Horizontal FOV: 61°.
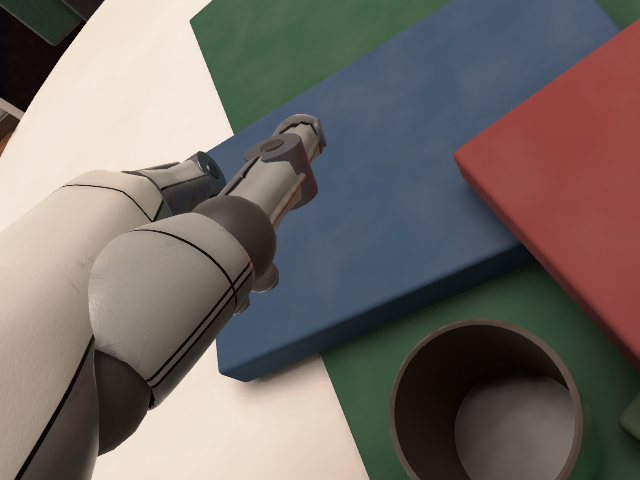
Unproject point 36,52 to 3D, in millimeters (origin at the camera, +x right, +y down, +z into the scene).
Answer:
(-1130, -747, 2150)

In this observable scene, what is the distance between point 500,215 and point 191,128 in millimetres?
403

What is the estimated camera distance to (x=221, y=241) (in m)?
0.11

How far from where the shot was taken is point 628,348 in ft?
0.79

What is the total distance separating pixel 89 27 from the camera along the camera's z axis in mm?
870

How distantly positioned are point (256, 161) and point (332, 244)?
24.6cm

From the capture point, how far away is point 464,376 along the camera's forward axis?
30.9 centimetres

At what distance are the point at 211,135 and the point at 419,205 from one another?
0.986 feet

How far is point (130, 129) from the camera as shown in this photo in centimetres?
67.4

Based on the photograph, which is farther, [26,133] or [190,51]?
[26,133]

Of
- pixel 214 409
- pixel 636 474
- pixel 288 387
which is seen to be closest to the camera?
pixel 636 474

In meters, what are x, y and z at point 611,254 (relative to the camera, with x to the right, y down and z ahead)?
(0.139, 0.007, 0.258)

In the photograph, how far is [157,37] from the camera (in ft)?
2.42

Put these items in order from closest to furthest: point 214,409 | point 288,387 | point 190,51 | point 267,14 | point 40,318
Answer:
point 40,318
point 288,387
point 214,409
point 267,14
point 190,51

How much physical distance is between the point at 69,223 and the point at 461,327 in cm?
19.5

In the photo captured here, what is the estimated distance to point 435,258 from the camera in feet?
1.12

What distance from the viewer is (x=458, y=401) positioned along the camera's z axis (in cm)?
32.1

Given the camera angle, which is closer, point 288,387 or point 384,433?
point 384,433

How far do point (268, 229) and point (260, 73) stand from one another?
0.49m

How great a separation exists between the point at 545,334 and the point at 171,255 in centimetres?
27.8

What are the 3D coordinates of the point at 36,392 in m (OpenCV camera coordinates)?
(-0.039, 0.021, 0.075)

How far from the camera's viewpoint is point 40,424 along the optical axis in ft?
0.24

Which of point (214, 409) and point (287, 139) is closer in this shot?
point (287, 139)
